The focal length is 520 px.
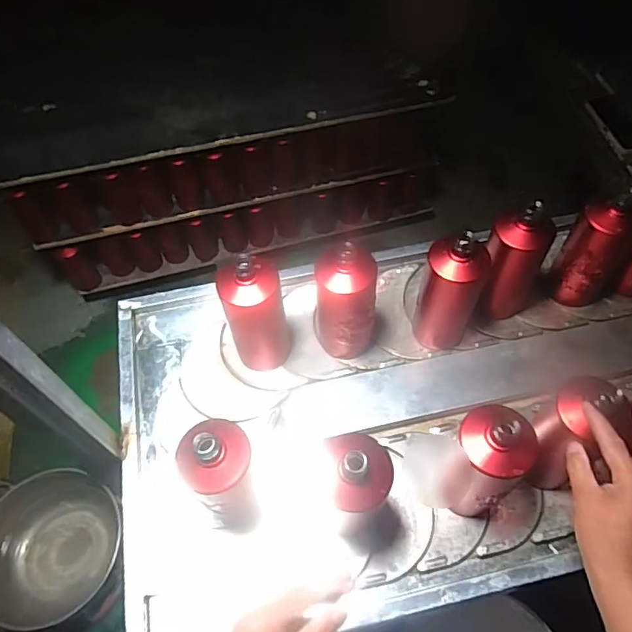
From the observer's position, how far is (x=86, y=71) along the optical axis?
1443 mm

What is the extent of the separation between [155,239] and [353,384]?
1.038 m

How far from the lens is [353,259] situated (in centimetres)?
67.1

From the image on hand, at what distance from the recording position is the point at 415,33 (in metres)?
1.351

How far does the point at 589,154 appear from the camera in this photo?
114.9 cm

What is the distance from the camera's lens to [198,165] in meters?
1.383

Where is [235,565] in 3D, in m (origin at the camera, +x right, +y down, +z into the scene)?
(-0.107, 0.329, 0.670)

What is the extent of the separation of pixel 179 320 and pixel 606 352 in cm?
67.2

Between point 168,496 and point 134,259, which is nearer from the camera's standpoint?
point 168,496

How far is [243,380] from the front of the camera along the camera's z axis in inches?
30.55

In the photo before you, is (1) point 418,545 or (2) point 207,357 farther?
(2) point 207,357

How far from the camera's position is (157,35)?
4.767ft

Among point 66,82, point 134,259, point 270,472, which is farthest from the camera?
point 134,259

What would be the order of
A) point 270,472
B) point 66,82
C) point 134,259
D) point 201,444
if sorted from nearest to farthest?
point 201,444 → point 270,472 → point 66,82 → point 134,259

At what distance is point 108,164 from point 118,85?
0.335 meters

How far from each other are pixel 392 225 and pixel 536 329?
0.968 m

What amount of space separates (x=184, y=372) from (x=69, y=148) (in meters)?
0.785

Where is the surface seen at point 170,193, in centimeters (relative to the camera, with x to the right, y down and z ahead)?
(-40.6, -34.0, 144.4)

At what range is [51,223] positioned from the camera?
4.681 feet

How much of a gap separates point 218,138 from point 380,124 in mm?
466

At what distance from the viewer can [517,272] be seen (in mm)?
735

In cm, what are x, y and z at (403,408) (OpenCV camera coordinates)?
(12.7, 13.4, 74.1)

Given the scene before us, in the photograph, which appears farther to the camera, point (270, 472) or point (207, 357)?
point (207, 357)
